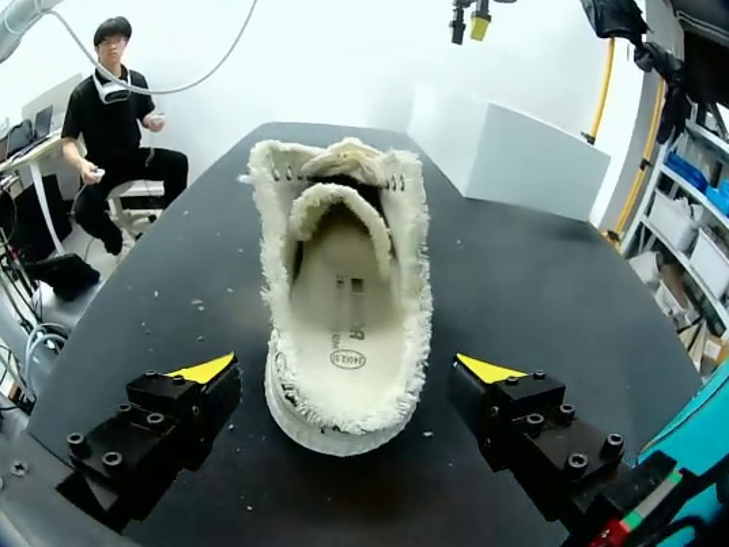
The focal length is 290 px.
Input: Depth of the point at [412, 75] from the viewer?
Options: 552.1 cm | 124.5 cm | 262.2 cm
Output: 124.5 cm
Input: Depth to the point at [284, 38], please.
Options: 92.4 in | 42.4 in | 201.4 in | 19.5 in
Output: 42.4 in
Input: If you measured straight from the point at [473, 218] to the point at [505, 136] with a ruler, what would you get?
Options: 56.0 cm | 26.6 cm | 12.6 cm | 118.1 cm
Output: 12.6 cm
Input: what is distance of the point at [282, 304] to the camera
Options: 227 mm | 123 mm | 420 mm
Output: 123 mm
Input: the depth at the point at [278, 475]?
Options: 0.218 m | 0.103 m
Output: 0.103 m
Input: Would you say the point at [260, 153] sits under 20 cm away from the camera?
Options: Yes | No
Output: Yes
